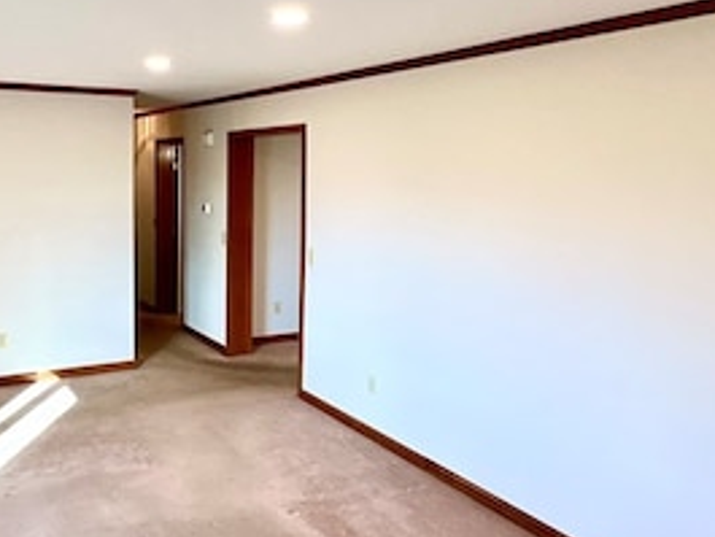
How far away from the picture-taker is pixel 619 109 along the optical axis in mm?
3092

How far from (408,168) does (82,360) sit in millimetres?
3085

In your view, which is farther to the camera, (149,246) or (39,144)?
(149,246)

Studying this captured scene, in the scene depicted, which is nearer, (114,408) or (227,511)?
(227,511)

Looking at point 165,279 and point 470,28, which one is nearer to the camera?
point 470,28

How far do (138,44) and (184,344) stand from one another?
3721mm

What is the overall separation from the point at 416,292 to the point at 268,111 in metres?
2.08

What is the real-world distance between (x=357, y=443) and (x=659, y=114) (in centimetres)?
254

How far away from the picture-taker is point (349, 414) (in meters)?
4.77

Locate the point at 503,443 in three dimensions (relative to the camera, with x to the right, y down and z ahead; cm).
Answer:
(65, 83, 370)

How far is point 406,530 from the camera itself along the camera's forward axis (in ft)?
11.4

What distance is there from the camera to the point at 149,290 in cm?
796

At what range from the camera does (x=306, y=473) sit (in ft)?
13.1

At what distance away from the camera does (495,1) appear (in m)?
2.68

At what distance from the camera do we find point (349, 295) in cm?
469

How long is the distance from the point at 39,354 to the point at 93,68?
7.71 feet

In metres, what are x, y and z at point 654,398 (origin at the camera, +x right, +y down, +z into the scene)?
(1.10, 0.48, 3.07)

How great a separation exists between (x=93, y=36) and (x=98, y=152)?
2.25 meters

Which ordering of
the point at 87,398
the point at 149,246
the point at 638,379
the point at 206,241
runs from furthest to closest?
the point at 149,246
the point at 206,241
the point at 87,398
the point at 638,379

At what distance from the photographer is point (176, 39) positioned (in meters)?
3.23

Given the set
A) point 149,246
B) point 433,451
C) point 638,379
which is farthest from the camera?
point 149,246

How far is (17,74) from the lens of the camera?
4.28m

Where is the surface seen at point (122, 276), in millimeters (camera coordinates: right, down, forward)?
(-1923, 56, 5517)
